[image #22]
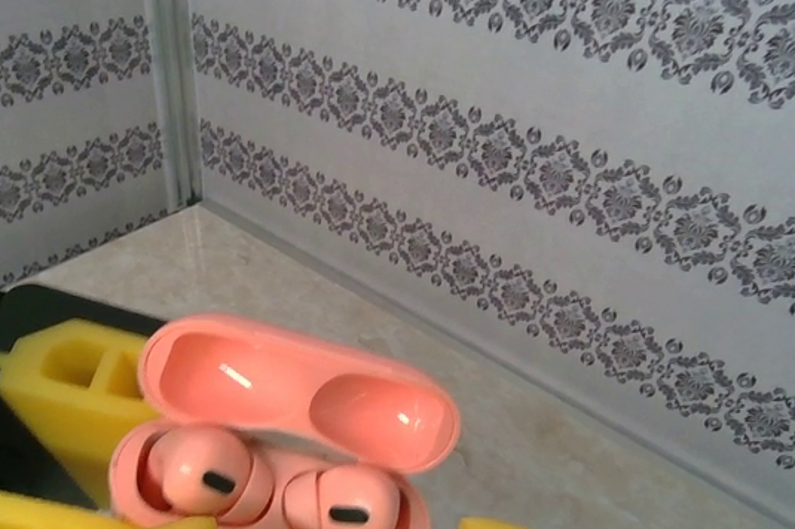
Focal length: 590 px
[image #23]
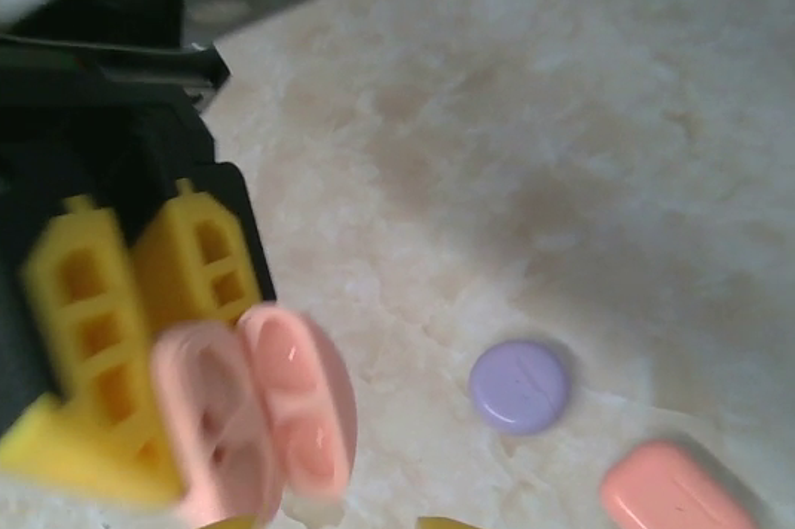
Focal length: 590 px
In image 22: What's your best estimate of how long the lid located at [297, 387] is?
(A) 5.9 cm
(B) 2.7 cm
(A)

